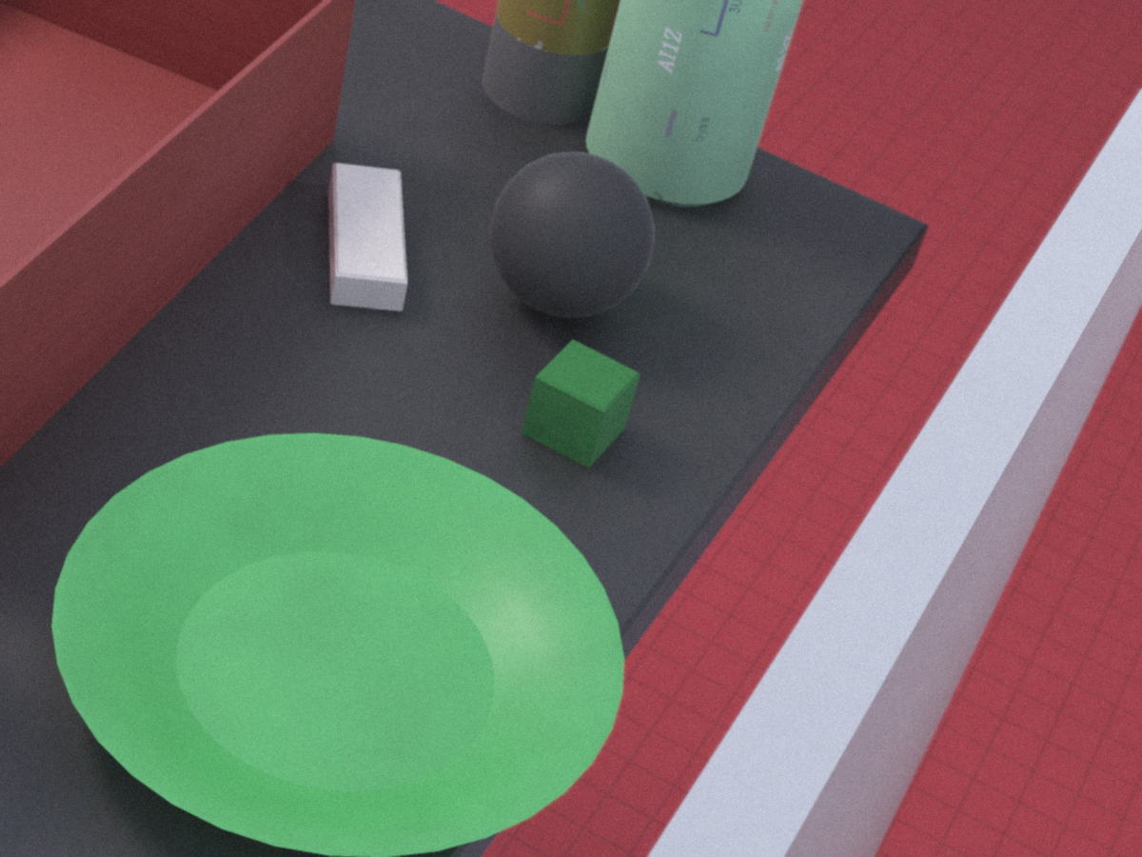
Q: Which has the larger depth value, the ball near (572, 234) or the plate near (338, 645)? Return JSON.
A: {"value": "ball"}
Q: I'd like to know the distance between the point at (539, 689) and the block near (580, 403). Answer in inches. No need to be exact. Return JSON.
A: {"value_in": 5}
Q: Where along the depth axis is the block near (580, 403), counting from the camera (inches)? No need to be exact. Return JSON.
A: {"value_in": 32}
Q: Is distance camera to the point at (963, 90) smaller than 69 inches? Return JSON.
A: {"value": false}
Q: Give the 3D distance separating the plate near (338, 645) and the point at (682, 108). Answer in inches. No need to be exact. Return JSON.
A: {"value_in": 13}
